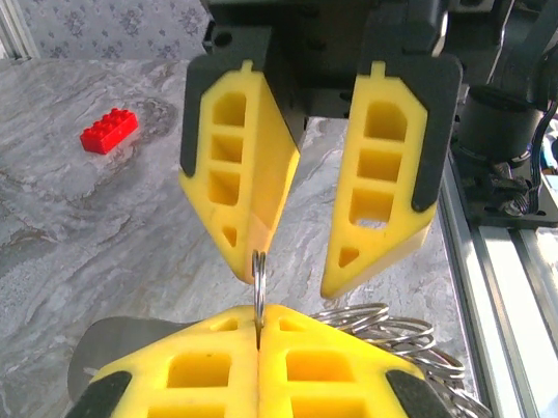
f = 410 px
Q: Laying a cloth over one half of the frame, left or right, which half leaves the metal blade uncovered?
(1) left (2) right
A: 2
Q: Taking image rows numbered from the bottom, is the row of the metal blade minus the row of the red block at 118,123 positive or negative?
(1) positive (2) negative
A: 2
Q: If the red block at 118,123 gets picked up only if it is not farther from the camera than the metal blade, does the red block at 118,123 get picked up?
(1) no (2) yes
A: 1
Q: Were both items moved onto the same ray from the camera without changing their distances, which would be the occluded one, the metal blade or the red block at 118,123?
(1) the red block (2) the metal blade
A: 1
Q: If this photo were printed as a transparency, would the metal blade appear on the left or right when viewed face-up?
(1) left (2) right
A: 1
